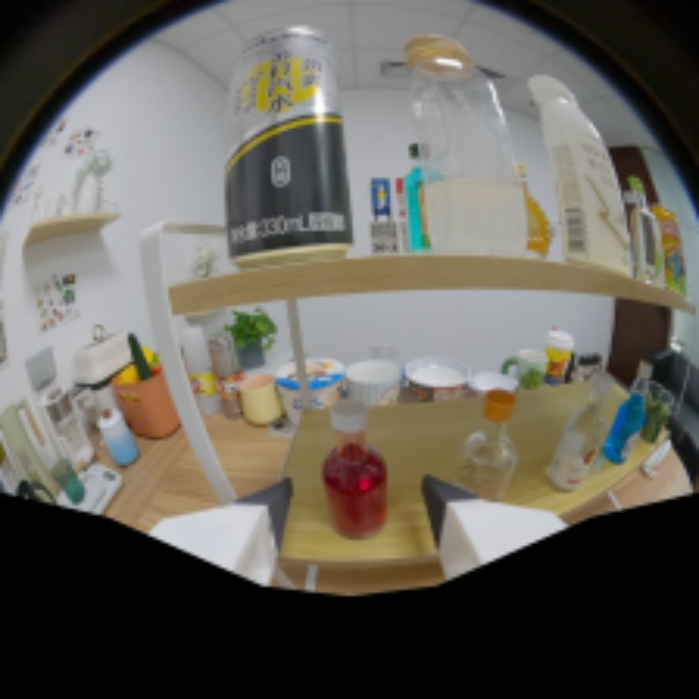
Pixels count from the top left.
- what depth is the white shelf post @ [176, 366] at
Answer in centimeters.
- About 8.8 cm
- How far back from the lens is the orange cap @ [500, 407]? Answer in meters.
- About 0.123 m
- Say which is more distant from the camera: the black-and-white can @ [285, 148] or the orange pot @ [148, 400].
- The orange pot
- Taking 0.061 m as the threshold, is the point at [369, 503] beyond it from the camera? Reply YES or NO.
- YES
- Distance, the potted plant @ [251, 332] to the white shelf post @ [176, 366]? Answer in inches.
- About 49.1 in
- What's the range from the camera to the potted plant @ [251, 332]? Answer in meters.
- About 1.262 m
